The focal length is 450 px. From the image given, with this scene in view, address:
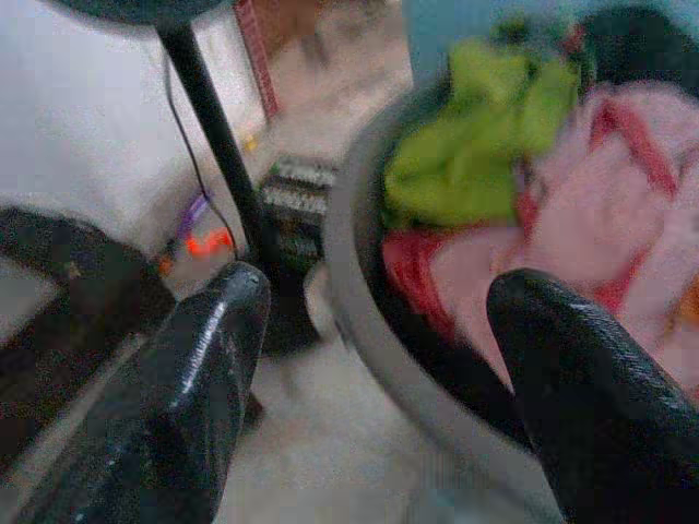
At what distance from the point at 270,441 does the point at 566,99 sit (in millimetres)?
735

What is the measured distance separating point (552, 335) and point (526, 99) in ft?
0.76

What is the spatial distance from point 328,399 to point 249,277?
0.78 meters

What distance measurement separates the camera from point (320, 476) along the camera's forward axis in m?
0.75

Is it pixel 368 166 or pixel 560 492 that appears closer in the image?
pixel 560 492

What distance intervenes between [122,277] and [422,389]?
0.38 metres

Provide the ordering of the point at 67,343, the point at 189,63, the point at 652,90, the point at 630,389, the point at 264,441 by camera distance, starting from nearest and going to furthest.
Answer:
the point at 630,389 < the point at 652,90 < the point at 67,343 < the point at 189,63 < the point at 264,441

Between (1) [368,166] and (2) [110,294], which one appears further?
(2) [110,294]

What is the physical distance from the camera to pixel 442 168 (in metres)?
0.28

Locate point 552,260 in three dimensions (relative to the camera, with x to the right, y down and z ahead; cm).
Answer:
(10.6, -0.1, 23.6)

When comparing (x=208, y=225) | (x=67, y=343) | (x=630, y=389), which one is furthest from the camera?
(x=208, y=225)

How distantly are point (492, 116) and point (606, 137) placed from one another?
0.228 feet

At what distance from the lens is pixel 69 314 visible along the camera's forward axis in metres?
0.43

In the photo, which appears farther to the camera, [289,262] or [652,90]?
[289,262]

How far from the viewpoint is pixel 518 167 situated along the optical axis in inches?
10.60

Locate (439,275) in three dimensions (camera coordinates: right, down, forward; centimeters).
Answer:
(5.3, 0.8, 27.0)

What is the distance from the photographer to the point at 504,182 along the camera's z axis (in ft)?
0.88

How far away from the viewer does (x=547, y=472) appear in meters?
0.08

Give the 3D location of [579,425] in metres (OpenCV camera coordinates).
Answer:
(0.035, 0.025, 0.068)

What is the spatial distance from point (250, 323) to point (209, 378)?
23 millimetres

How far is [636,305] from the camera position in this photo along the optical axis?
201 millimetres

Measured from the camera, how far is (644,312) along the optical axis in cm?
19.7

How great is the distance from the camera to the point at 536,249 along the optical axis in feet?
0.80
